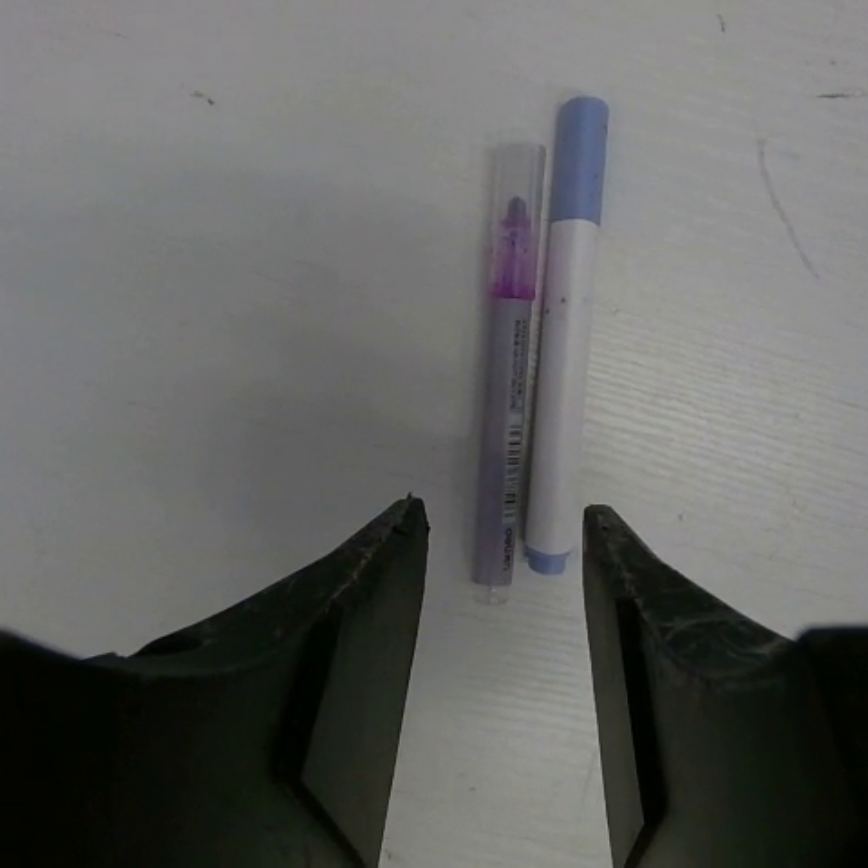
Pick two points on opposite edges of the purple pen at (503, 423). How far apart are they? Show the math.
Actual size ≈ 12.3 cm
Edges: (492, 603), (521, 144)
Size in pixels = √((521 − 492)² + (603 − 144)²) = 460 px
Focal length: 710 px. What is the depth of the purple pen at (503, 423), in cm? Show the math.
Depth = focal length × actual size / size in pixels = 710 × 12.3 / 460 = 19.0 cm
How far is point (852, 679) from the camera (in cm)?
3.3
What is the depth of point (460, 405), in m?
0.191
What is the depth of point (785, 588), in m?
0.202
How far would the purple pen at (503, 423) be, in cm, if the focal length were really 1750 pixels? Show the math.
Depth = focal length × actual size / size in pixels = 1750 × 12.3 / 460 = 46.8 cm
